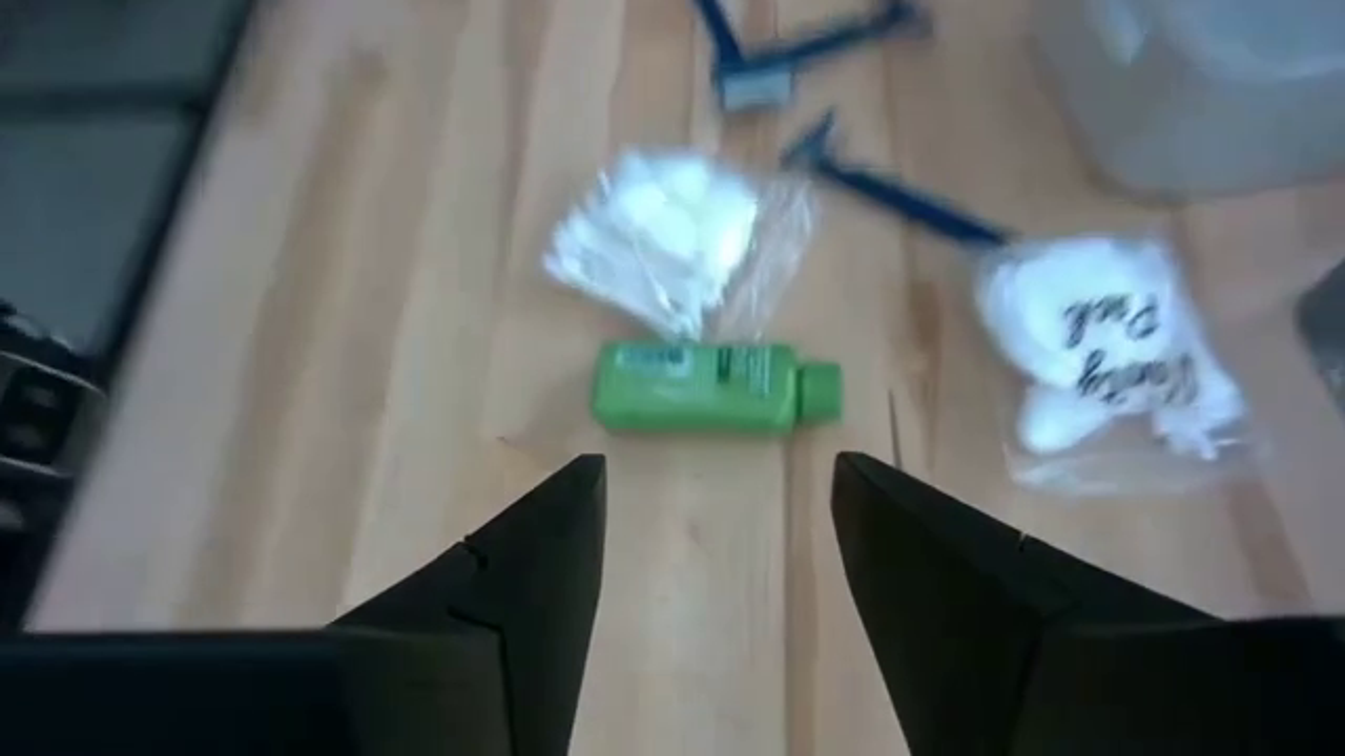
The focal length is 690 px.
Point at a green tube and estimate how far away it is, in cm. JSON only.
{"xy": [669, 387], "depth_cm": 26.9}
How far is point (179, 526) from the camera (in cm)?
29.8
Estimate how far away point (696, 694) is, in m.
0.250
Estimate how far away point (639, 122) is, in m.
0.356
